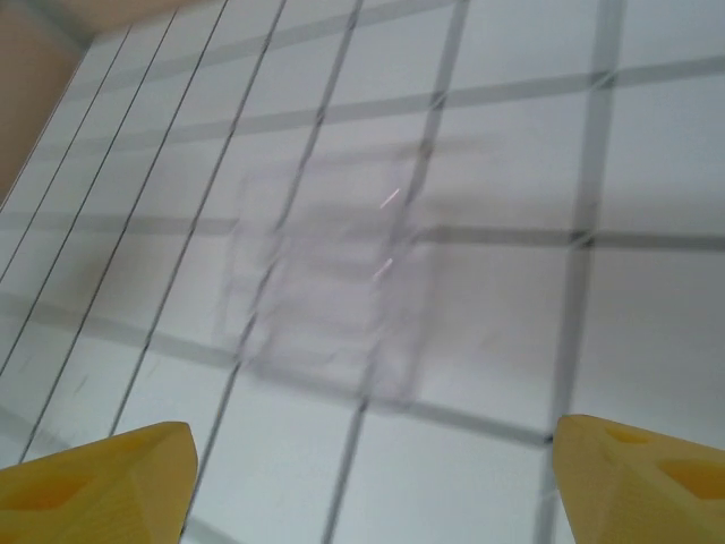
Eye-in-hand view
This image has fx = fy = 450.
**Question:** What is the distance between the camera and pixel column 520, row 172?
1. 254 millimeters
2. 180 millimeters
**Answer:** 1

**Question:** What is the distance between the camera and pixel column 607, row 221?
1. 221 millimeters
2. 49 millimeters
3. 104 millimeters
**Answer:** 1

**Question:** What is the distance between the camera and pixel column 713, row 426?
1. 500 millimeters
2. 247 millimeters
3. 174 millimeters
4. 352 millimeters
**Answer:** 3

**Question:** What is the distance between the camera and pixel column 314, row 364?
1. 270 millimeters
2. 123 millimeters
3. 594 millimeters
**Answer:** 1

